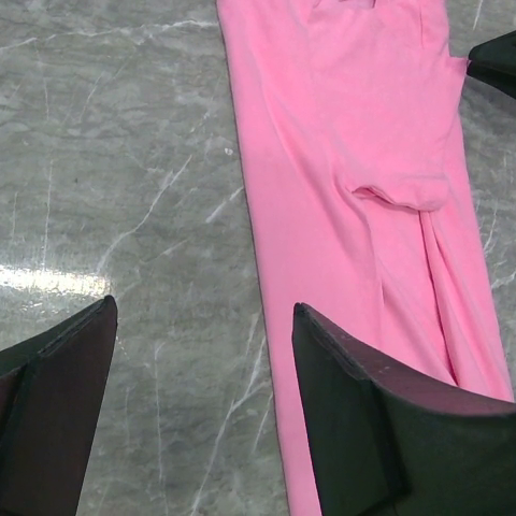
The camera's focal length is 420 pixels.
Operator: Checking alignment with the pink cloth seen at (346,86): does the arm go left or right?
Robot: right
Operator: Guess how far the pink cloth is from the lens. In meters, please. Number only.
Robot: 0.399
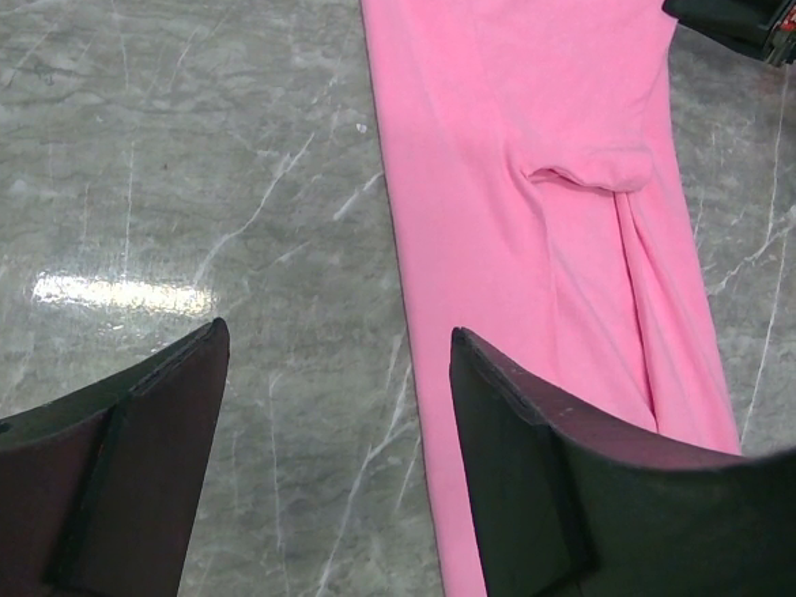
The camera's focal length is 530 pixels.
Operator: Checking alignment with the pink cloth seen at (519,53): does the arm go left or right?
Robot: right
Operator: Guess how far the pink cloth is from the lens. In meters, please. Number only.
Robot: 0.395
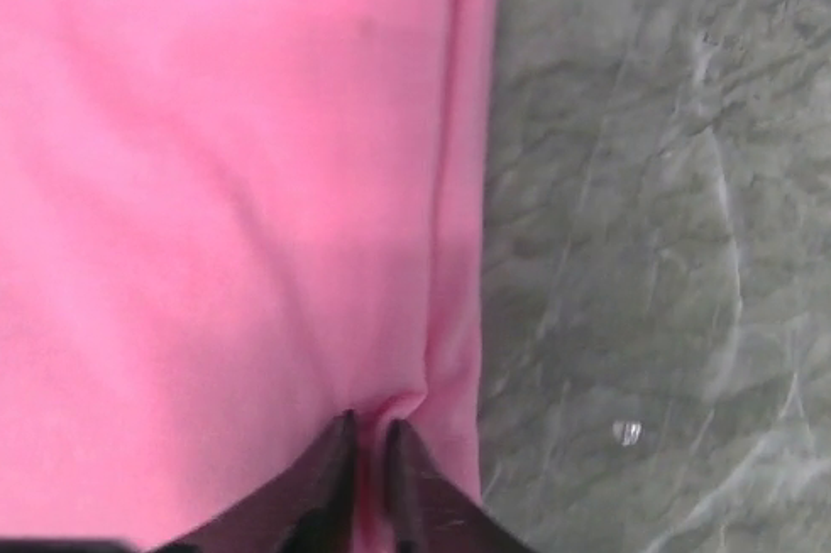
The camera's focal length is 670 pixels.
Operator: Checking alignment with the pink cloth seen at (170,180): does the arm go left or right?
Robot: left
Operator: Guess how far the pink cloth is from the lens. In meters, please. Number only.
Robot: 0.147
